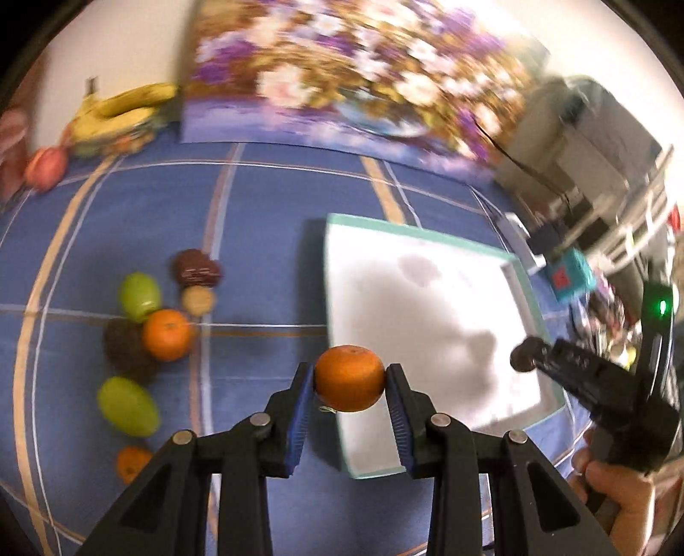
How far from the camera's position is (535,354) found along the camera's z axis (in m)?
0.190

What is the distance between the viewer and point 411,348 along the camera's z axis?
0.235 m

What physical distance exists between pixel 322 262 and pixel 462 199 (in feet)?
1.057

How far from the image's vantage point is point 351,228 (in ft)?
0.864

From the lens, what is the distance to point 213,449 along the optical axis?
0.063 m

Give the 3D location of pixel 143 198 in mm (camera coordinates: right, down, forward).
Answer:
(-238, -120, 224)

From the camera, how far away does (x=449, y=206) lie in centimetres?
38.8

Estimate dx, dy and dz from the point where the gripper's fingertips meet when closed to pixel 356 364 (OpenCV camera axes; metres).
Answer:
(0.005, -0.008, -0.022)

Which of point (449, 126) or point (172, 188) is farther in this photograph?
point (449, 126)

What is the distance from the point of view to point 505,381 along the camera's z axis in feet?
0.819

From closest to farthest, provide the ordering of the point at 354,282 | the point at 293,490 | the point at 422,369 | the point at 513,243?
the point at 293,490, the point at 422,369, the point at 354,282, the point at 513,243

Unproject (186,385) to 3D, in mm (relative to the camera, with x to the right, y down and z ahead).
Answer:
(-120, 64, 163)

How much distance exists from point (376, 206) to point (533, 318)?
0.877 ft

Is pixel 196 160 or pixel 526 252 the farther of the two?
pixel 526 252

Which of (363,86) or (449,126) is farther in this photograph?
(449,126)

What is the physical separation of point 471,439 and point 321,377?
0.067 m

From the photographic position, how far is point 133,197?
0.720 ft

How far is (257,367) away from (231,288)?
7.4 cm

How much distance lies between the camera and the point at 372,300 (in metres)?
0.248

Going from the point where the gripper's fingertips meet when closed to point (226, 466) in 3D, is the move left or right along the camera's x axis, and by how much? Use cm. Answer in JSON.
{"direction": "left", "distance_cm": 3.0}

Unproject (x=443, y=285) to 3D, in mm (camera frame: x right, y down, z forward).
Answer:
(112, -17, 287)

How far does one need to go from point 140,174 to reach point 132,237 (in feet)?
0.396

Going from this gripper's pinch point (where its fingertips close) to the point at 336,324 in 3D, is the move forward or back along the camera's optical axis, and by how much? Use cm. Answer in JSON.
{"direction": "forward", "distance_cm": 9.3}

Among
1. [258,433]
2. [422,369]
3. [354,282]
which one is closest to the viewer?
[258,433]

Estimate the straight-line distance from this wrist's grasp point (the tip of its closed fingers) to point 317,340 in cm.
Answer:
8.8

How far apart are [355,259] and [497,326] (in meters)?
0.195

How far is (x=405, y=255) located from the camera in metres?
0.291
